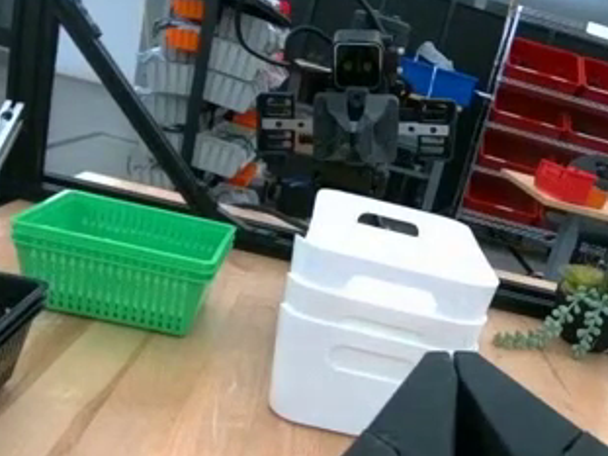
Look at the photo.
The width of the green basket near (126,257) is 14 centimetres.
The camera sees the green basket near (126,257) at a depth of 46 centimetres.
